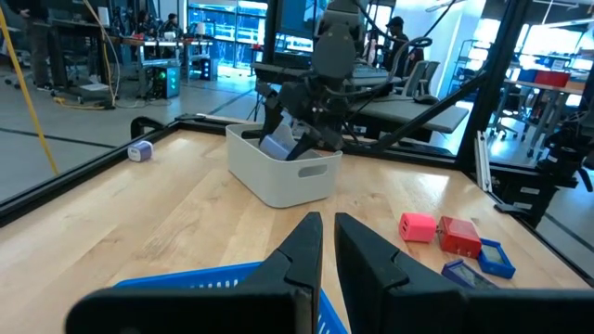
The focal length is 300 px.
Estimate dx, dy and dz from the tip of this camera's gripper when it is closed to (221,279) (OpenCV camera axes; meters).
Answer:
(-0.076, 0.074, 0.144)

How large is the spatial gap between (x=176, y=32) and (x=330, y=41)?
4.685 metres

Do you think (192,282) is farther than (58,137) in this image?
No

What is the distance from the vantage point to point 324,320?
229 millimetres

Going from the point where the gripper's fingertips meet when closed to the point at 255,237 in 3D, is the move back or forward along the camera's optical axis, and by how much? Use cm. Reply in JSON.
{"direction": "forward", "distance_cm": 28.4}

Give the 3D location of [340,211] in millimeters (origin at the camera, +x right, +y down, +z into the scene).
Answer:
(66, 68, 488)

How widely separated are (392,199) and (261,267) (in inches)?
20.47

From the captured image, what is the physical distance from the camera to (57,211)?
0.384 m

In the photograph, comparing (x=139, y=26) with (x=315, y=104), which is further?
(x=139, y=26)

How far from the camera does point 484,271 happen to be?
1.259ft

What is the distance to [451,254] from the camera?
0.412 meters

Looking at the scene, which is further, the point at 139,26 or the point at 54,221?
the point at 139,26

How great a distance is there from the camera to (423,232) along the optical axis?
421mm

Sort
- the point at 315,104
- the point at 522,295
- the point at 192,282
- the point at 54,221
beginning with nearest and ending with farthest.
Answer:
1. the point at 522,295
2. the point at 192,282
3. the point at 54,221
4. the point at 315,104

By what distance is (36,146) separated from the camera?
8.245ft

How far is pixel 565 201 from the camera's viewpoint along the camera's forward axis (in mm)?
2925

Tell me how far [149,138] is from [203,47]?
178.65 inches

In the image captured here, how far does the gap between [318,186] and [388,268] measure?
1.393ft

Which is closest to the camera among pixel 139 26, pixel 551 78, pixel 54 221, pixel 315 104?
pixel 54 221

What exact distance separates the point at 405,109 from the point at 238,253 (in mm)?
945

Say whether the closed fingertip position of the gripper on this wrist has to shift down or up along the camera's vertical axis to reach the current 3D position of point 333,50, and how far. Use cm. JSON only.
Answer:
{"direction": "up", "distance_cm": 18.9}

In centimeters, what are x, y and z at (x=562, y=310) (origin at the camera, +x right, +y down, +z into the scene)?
(3.1, 1.7, 3.5)

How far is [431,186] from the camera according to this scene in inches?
25.15

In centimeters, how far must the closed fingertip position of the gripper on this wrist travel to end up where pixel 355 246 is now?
3.1

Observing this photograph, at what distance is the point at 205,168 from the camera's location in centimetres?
57.0

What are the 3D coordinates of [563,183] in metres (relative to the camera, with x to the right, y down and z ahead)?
(0.664, 0.034, 0.746)

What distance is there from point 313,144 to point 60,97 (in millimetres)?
4467
